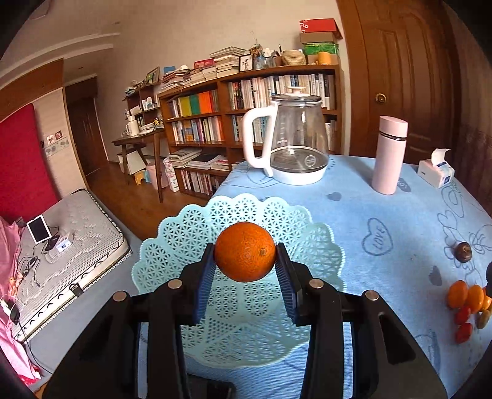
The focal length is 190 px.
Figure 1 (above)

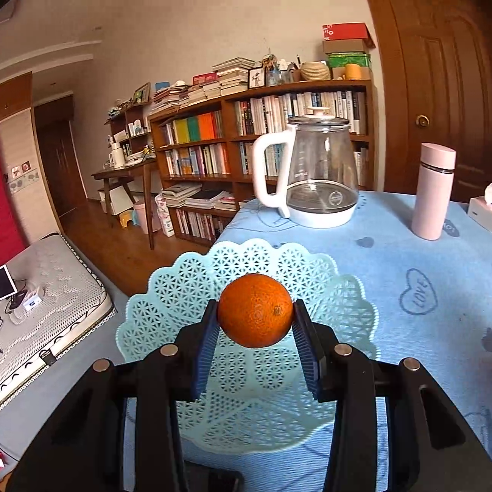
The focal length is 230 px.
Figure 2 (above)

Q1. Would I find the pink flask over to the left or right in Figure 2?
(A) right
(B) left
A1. (A)

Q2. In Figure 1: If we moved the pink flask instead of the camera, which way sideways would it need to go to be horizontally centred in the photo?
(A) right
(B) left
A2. (B)

